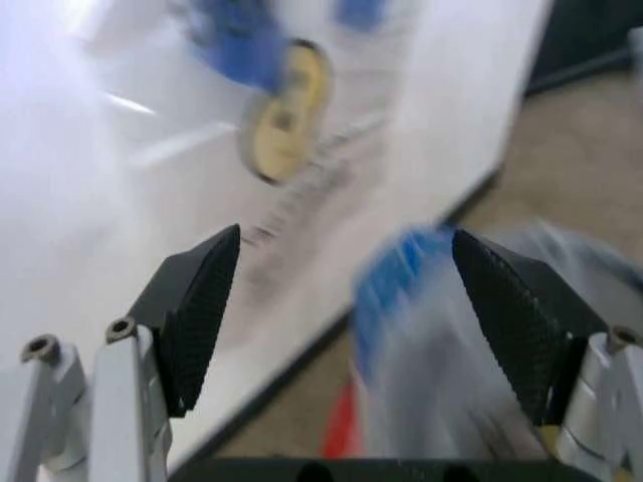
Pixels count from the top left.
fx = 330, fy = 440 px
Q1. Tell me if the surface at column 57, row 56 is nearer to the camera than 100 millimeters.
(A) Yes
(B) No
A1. (B)

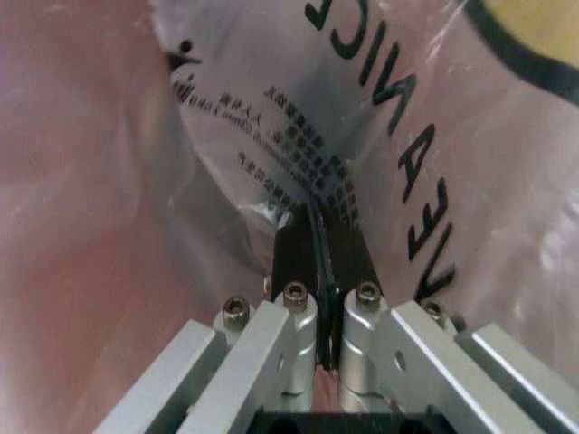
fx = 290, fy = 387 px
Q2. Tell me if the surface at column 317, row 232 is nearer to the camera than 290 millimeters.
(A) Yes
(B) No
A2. (A)

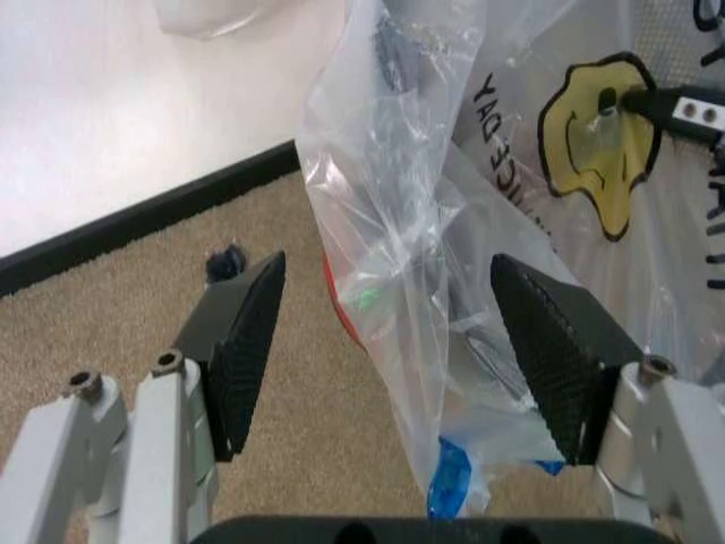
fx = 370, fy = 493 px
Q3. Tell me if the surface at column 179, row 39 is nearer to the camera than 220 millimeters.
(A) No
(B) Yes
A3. (A)

